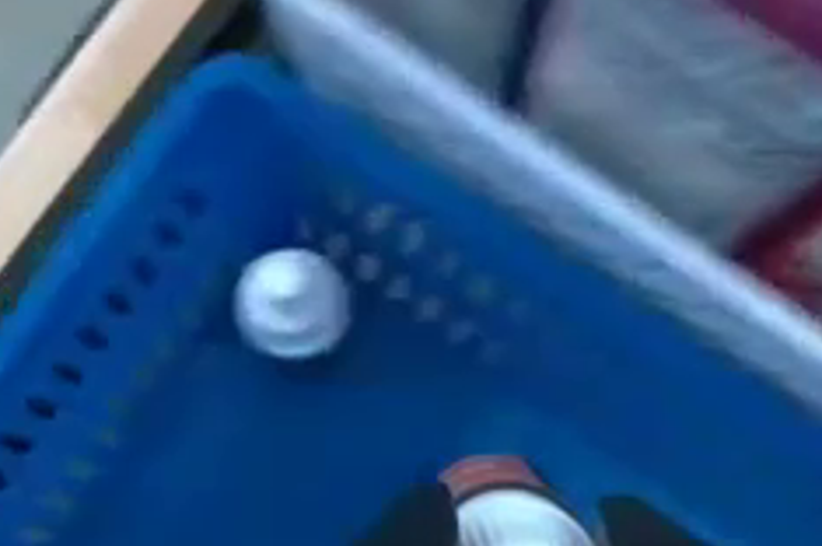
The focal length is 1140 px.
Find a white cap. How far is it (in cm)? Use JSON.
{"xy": [288, 306], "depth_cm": 18.2}
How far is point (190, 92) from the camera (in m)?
0.17
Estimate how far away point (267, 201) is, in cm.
20.2
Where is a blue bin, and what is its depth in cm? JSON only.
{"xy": [141, 474], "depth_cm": 21.1}
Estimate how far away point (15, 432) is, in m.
0.18
